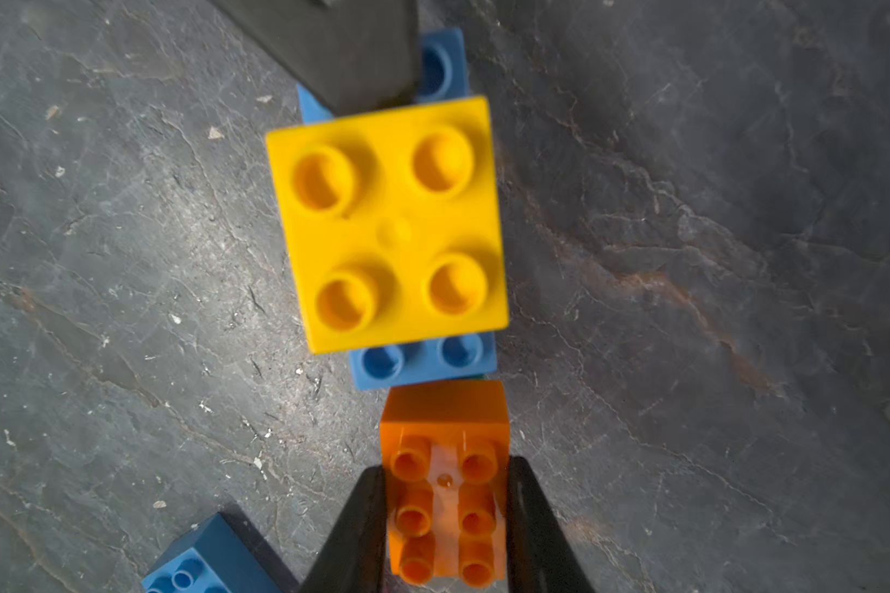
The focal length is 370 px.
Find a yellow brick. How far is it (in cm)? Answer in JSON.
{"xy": [385, 180], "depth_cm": 5.3}
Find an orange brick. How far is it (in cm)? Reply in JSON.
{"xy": [446, 420], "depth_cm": 9.0}
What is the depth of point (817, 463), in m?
0.16
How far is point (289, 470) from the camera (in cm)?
17.2
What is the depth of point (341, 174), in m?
0.05
